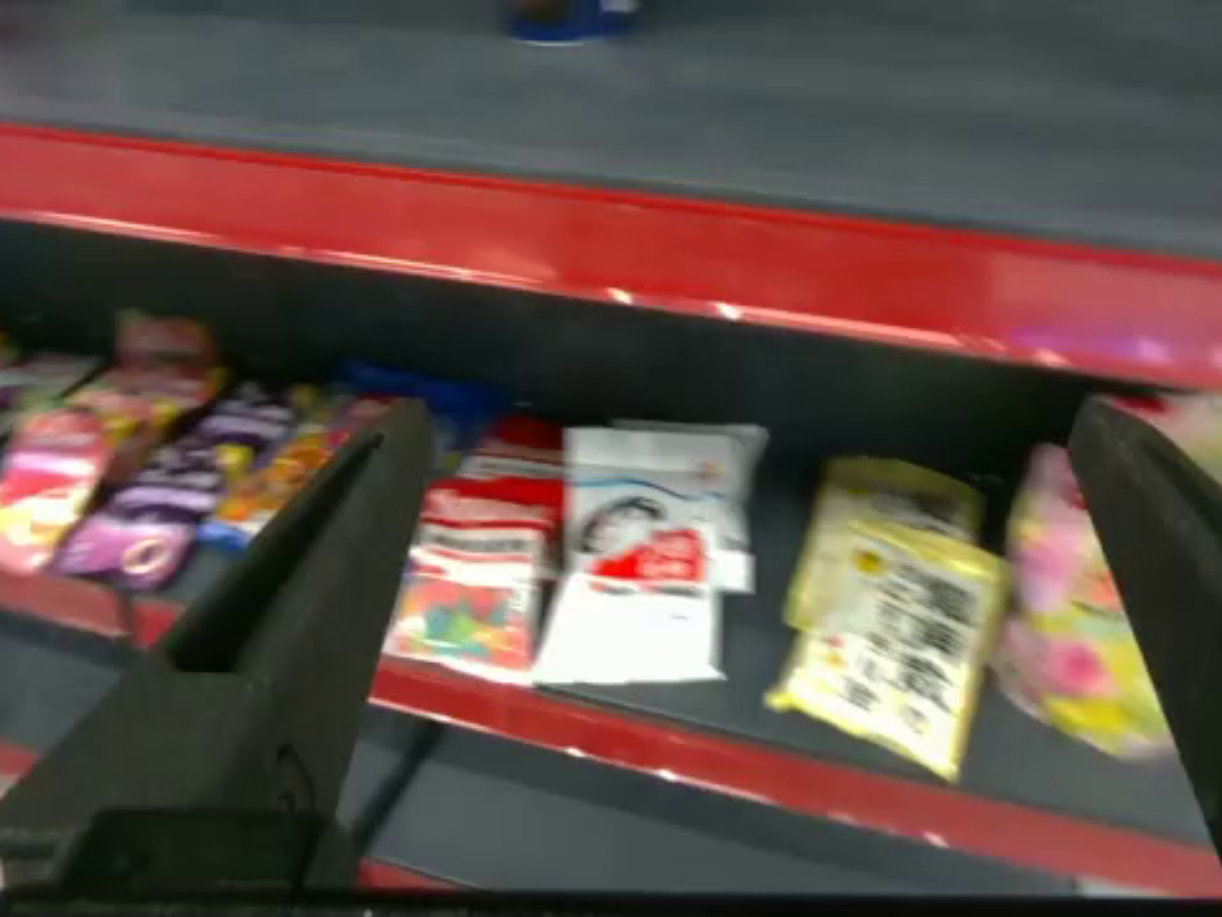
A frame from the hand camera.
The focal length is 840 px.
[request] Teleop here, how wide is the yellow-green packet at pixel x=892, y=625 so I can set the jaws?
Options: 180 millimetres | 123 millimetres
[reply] 123 millimetres
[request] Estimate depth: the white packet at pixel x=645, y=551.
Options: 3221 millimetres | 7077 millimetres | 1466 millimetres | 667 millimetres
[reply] 667 millimetres
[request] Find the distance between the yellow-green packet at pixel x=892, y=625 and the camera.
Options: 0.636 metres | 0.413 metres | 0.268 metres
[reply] 0.636 metres
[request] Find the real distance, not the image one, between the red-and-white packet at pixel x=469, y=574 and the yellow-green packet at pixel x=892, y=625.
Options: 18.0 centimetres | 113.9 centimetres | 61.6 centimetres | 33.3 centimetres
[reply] 33.3 centimetres
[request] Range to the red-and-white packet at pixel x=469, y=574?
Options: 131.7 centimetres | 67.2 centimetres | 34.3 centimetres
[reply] 67.2 centimetres
